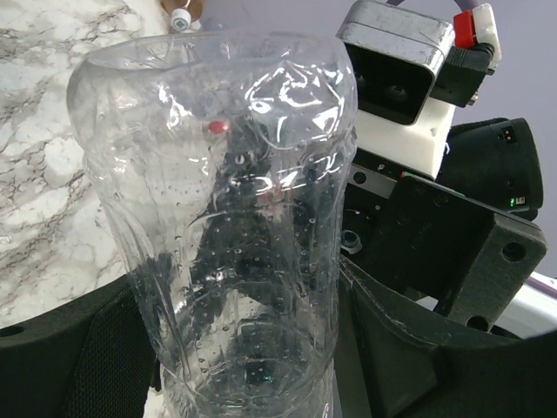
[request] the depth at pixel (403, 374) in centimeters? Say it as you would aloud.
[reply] seven centimetres
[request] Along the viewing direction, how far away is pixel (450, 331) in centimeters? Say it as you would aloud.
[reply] seven centimetres
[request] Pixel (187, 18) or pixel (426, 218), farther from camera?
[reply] pixel (187, 18)
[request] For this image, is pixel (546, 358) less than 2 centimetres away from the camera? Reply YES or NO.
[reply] NO
